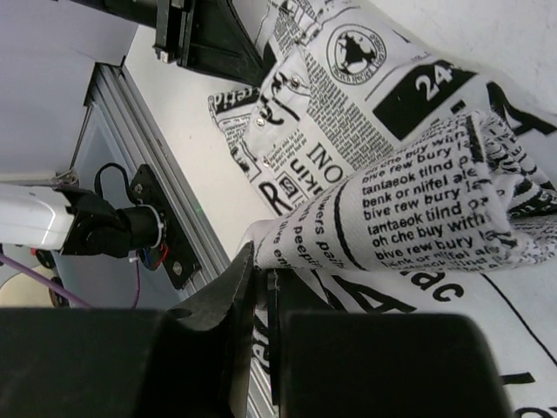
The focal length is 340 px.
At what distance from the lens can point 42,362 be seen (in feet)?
0.102

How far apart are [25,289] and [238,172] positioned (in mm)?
1274

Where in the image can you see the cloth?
(418, 218)

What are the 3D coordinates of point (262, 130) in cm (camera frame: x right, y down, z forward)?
(-1.6, -8.0, 32.6)

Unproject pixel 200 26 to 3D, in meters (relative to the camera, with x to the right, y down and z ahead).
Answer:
(-0.072, -0.172, 0.311)

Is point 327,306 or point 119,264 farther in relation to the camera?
point 119,264

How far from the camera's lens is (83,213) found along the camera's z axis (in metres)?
0.399

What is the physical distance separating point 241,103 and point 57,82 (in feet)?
1.435

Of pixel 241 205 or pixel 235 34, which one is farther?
pixel 241 205

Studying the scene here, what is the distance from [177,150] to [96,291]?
0.437 m

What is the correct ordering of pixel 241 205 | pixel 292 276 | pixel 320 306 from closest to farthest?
1. pixel 320 306
2. pixel 292 276
3. pixel 241 205

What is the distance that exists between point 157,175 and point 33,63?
27.7cm

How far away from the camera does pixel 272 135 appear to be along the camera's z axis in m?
0.324

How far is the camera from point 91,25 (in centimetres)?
54.0

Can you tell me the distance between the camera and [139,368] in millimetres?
39

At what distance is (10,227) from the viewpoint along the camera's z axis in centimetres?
35.5

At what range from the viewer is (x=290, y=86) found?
0.970 feet

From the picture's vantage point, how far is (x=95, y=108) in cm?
65.0
